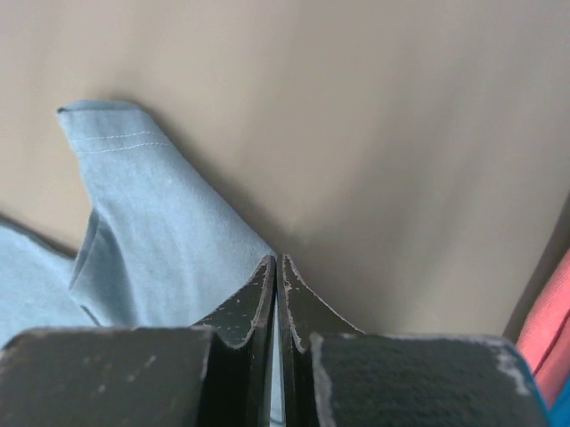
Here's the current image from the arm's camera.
Of the surface at (394, 185) and the surface at (1, 310), the camera is closer to the surface at (394, 185).
The distance from the camera to the grey-blue cloth located at (151, 231) is 0.175 m.
Measured from the camera, the surface at (387, 214) is 0.152 m away.
The range from the camera to the surface at (117, 119) is 0.160 m.
The camera is separated from the surface at (294, 106) by 0.155 m.
